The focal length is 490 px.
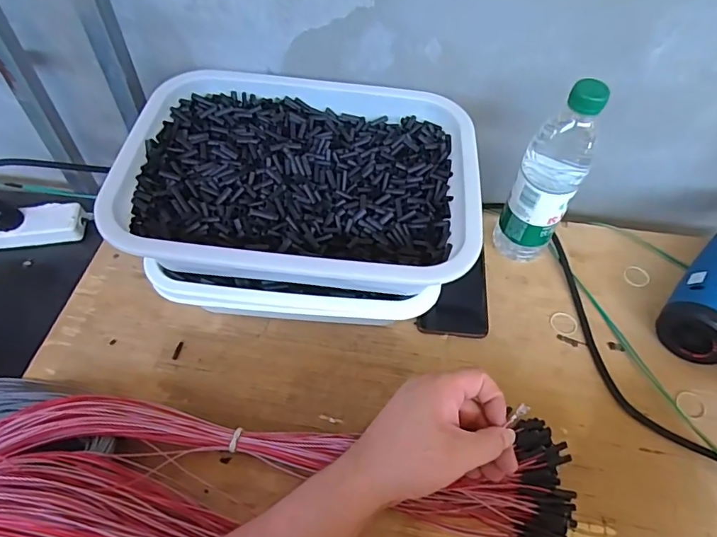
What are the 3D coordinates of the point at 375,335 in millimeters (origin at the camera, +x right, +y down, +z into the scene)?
(18, 72, 530)

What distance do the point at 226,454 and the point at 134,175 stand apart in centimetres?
26.8

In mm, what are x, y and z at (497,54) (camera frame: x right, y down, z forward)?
(154, -238, 544)

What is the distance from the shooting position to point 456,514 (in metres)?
0.428

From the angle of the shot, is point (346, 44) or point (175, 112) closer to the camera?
point (175, 112)

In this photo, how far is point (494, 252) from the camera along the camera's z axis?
593 mm

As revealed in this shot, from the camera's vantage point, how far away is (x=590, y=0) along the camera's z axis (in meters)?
0.494

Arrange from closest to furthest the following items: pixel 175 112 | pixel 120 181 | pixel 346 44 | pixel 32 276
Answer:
1. pixel 120 181
2. pixel 175 112
3. pixel 346 44
4. pixel 32 276

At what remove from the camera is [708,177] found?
623 mm

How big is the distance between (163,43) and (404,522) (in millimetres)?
575

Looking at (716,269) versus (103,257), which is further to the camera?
(103,257)

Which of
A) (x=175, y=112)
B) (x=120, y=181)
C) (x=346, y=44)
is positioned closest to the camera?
(x=120, y=181)

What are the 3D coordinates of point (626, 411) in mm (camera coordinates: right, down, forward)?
(267, 142, 491)

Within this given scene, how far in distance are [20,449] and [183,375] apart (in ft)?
0.469

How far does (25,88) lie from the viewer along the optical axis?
1.896 feet

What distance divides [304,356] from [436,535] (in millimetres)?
206

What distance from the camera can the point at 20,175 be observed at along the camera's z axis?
724mm

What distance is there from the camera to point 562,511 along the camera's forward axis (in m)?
0.416

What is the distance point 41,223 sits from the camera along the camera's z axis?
0.653 m

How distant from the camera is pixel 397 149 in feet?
1.673

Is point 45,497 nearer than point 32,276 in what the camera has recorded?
Yes

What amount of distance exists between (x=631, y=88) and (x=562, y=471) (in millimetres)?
414

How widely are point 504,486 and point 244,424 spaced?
9.55 inches
